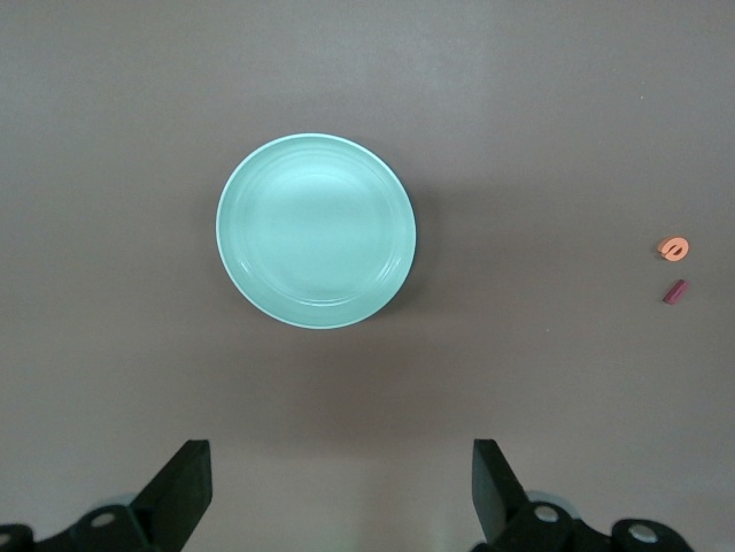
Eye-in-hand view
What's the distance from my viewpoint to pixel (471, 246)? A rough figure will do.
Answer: 47 cm
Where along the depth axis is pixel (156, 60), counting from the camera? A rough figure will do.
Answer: 41 cm
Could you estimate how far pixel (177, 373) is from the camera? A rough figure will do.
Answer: 52 cm
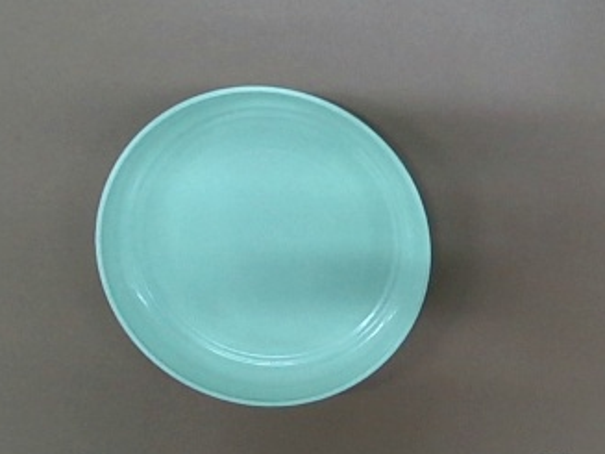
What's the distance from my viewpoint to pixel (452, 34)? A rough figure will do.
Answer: 40 cm
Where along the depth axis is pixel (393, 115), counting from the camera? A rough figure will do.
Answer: 42 cm
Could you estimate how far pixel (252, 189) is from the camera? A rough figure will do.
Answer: 44 cm
